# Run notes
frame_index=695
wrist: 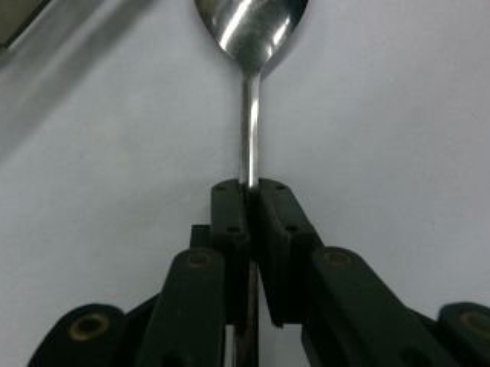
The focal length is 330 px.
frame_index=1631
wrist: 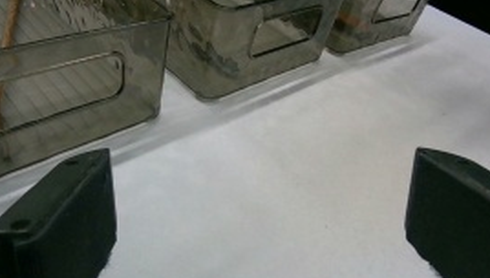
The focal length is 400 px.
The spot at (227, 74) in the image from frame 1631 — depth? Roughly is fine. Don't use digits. Two hundred ninety-two millimetres.
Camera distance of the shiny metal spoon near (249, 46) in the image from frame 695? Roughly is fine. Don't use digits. Ninety-one millimetres.
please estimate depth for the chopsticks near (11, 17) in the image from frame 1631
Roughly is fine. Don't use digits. Three hundred fifteen millimetres.
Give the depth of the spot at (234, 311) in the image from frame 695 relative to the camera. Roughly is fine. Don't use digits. Seventy-five millimetres.
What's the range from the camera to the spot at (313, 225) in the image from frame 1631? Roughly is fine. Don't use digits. Two hundred thirty-five millimetres.
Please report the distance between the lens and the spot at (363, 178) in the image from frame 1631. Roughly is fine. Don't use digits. Two hundred seventy-six millimetres.
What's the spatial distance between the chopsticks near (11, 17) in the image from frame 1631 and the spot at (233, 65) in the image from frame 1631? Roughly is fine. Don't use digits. One hundred eighty-eight millimetres.
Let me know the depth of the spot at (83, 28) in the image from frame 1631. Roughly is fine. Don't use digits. Three hundred nineteen millimetres.
